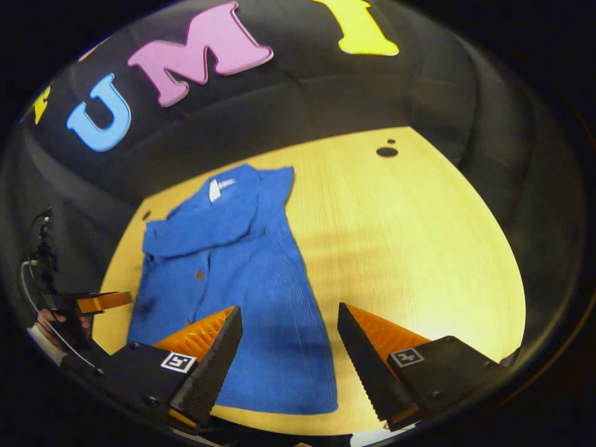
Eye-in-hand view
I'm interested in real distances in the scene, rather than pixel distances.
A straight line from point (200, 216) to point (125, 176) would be 47.3 cm long.
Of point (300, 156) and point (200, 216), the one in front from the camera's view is point (200, 216).
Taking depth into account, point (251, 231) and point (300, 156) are 29.5 cm apart.
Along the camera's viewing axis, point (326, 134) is 53.5 cm out.
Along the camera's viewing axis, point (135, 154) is 46.3 cm out.
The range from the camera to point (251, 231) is 35.5 cm.
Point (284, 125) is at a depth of 49.6 cm.
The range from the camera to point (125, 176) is 52.8 cm.
